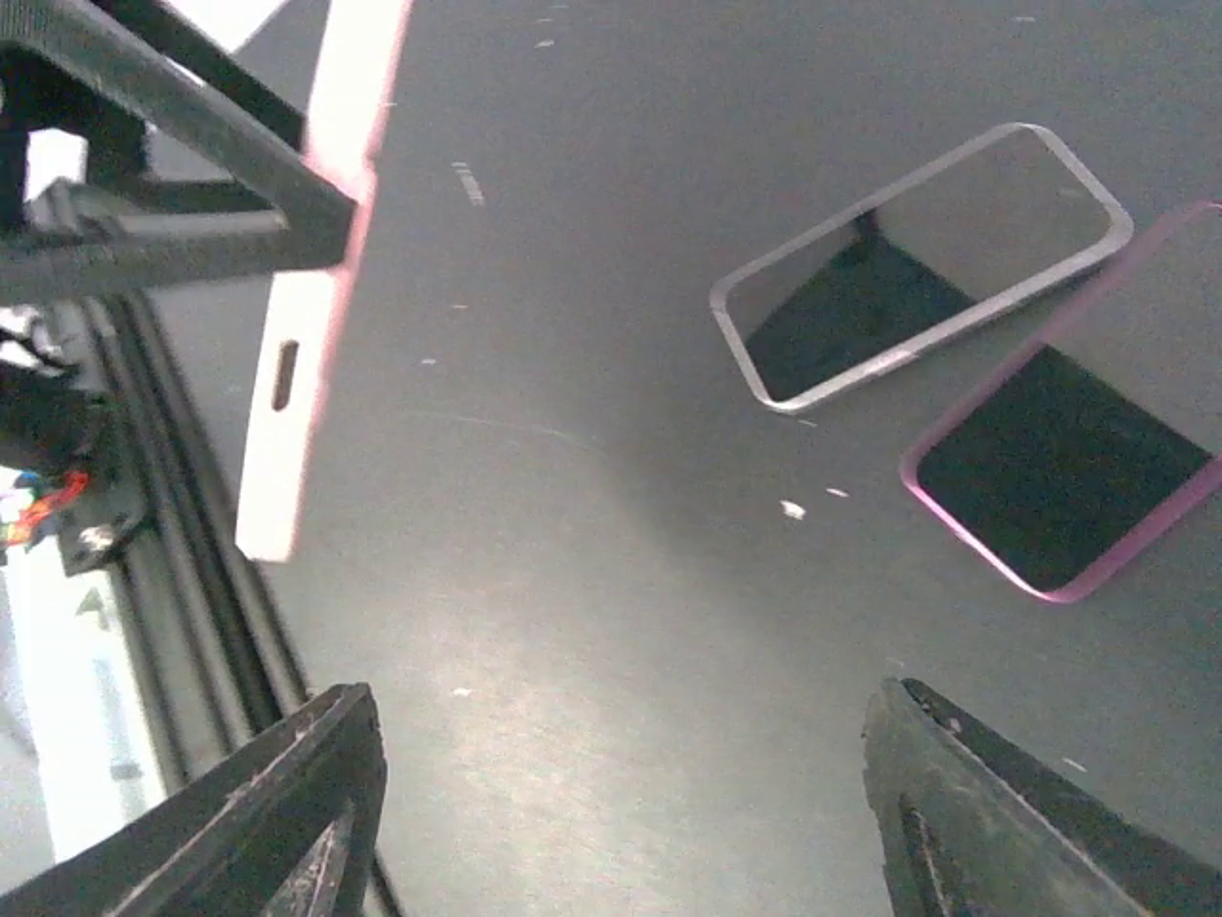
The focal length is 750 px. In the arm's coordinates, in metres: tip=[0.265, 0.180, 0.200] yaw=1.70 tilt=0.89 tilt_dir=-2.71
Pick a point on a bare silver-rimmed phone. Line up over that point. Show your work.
Bare silver-rimmed phone: at (1003, 218)
Going straight down, the gripper lands at: (817, 748)
Error right in the image ≈ 0.094 m
Error up in the image ≈ 0.194 m
Image right, in the arm's axes = (cos(yaw), sin(yaw)) = (cos(1.70), sin(1.70)) = (-0.129, 0.992)
Image up, in the arm's axes = (-sin(yaw), cos(yaw)) = (-0.992, -0.129)
Move = error right × image right + error up × image up = 0.094 × (-0.129, 0.992) + 0.194 × (-0.992, -0.129) = (-0.205, 0.068) m
Target = tip + move = (0.265, 0.180) + (-0.205, 0.068) = (0.060, 0.248) m
Length of the move = √((-0.205)² + 0.068²) = 0.216 m
Lined up to begin with (within 0.02 m)? 0.216 ≥ 0.02, so no
